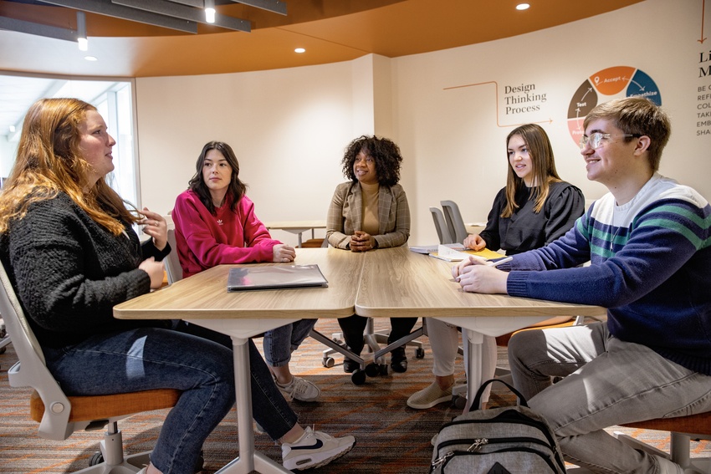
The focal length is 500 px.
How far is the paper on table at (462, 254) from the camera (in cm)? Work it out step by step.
Endpoints: (428, 252), (503, 257)
Actual size ≈ 34.3 cm
Size in pixels = √((503 − 428)² + (257 − 252)²) = 75 px
Distance = focal length × actual size ÷ size in pixels = 500 × 34.3 ÷ 75 = 228.7 cm
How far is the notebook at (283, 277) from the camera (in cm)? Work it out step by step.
Endpoints: (228, 279), (323, 274)
Actual size ≈ 32.5 cm
Size in pixels = √((323 − 228)² + (279 − 274)²) = 95 px
Distance = focal length × actual size ÷ size in pixels = 500 × 32.5 ÷ 95 = 171.1 cm
